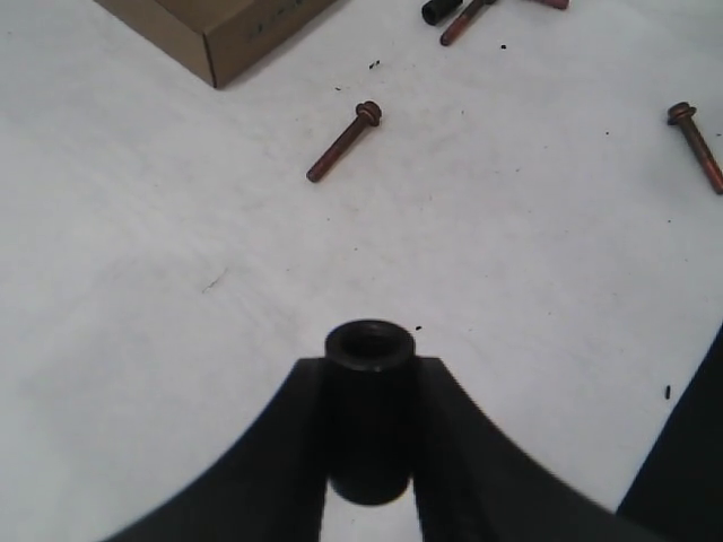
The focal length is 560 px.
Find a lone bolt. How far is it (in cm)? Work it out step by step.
Pixel: (345, 141)
Endpoints: (307, 172), (377, 106)
Apparent size = √((377 - 307)² + (172 - 106)²) = 96 px
Real size ≈ 7.2 cm
Depth = focal length × real size / apparent size = 560 × 7.2 / 96 = 42.0 cm
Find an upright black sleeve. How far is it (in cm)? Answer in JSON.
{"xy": [368, 346], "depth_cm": 11.7}
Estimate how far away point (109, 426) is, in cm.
30.5
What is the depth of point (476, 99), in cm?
43.3
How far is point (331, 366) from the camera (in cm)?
10.5
